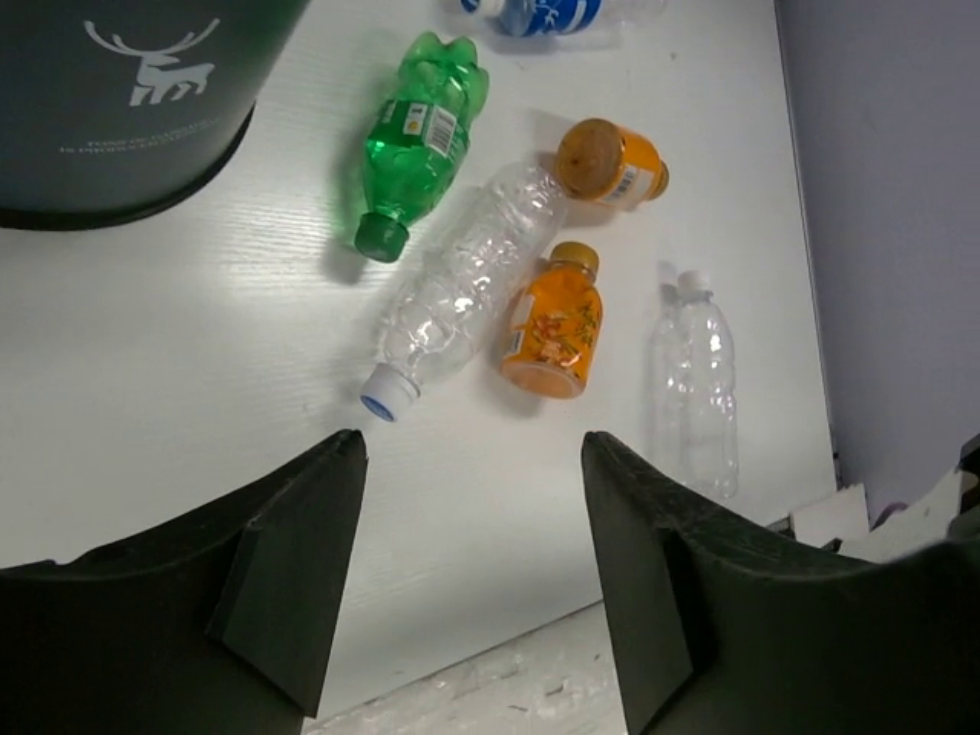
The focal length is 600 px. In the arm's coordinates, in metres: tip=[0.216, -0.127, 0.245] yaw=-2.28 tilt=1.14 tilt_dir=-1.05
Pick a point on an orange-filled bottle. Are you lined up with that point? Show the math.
Orange-filled bottle: pixel (556, 320)
Where the gripper would land if lowered straight down: (240, 453)
Offset right in the picture ≈ 0.202 m
Offset up in the picture ≈ 0.095 m
Picture right, in the arm's axes = (cos(yaw), sin(yaw)) = (cos(-2.28), sin(-2.28)) = (-0.651, -0.759)
Picture up, in the arm's axes = (-sin(yaw), cos(yaw)) = (0.759, -0.651)
Move = offset right * picture right + offset up * picture up = 0.202 * (-0.651, -0.759) + 0.095 * (0.759, -0.651) = (-0.059, -0.215) m
Goal = tip + move = (0.216, -0.127) + (-0.059, -0.215) = (0.157, -0.342) m
Length of the move = sqrt((-0.059)^2 + (-0.215)^2) = 0.223 m
Lined up (within 0.02 m)? 0.223 >= 0.02, so no
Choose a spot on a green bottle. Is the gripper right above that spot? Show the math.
Green bottle: pixel (417, 146)
Where the gripper would land if lowered straight down: (240, 453)
Offset right in the picture ≈ 0.079 m
Offset up in the picture ≈ 0.185 m
Picture right, in the arm's axes = (cos(yaw), sin(yaw)) = (cos(-2.28), sin(-2.28)) = (-0.651, -0.759)
Picture up, in the arm's axes = (-sin(yaw), cos(yaw)) = (0.759, -0.651)
Move = offset right * picture right + offset up * picture up = 0.079 * (-0.651, -0.759) + 0.185 * (0.759, -0.651) = (0.089, -0.180) m
Goal = tip + move = (0.216, -0.127) + (0.089, -0.180) = (0.305, -0.307) m
Length of the move = sqrt(0.089^2 + (-0.180)^2) = 0.201 m
Lined up (within 0.02 m)? 0.201 >= 0.02, so no
